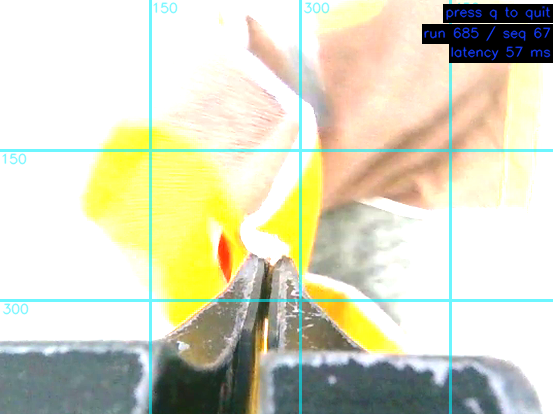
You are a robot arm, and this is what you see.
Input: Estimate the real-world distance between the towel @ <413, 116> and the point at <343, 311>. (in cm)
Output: approximately 10.9 cm
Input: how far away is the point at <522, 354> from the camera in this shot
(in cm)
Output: approximately 23.2 cm
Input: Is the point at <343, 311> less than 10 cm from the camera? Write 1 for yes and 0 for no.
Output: 0
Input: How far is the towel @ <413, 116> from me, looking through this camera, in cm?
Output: approximately 23.0 cm
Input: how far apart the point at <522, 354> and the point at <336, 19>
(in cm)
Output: approximately 21.4 cm
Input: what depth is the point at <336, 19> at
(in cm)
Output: approximately 25.9 cm
